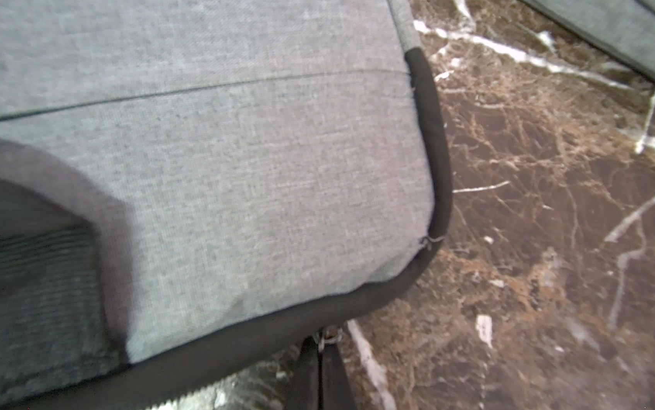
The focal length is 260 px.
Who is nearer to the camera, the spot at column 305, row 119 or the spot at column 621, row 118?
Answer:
spot at column 305, row 119
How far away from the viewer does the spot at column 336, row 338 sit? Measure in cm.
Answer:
9.2
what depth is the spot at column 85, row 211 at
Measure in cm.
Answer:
7.1
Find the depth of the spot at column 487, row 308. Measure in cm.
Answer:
11.1
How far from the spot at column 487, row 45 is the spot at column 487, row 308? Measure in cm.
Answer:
11.7
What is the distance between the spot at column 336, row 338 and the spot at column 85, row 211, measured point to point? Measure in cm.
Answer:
8.6
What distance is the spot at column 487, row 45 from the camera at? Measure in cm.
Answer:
13.3
